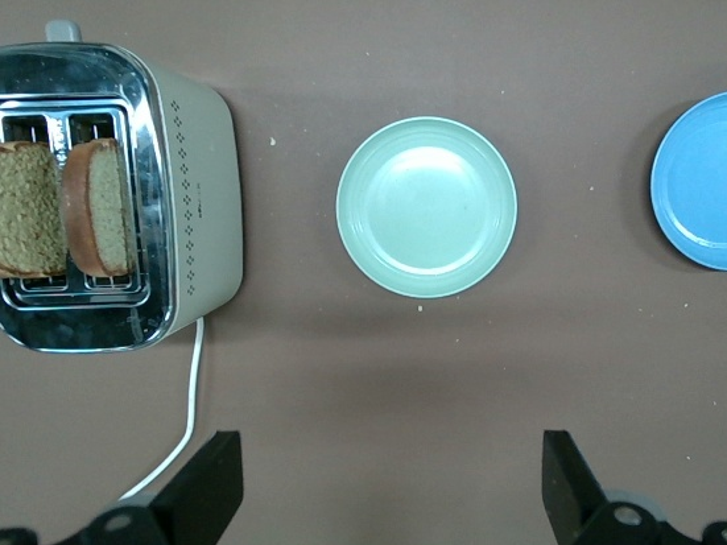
Input: In the wrist camera, up or down from the end effector centerline, how far is the toaster?
Output: Up by 16.2 cm.
Input: The mint-green plate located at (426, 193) vs the bread slice located at (93, 177), closer to tool tip?
Output: The bread slice.
Input: Along the approach direction, how far must the gripper still advance to reach the toaster?
Output: 24.0 cm.
Input: In which lateral direction, left or right, does the toaster sit relative to the gripper?
Output: Left.
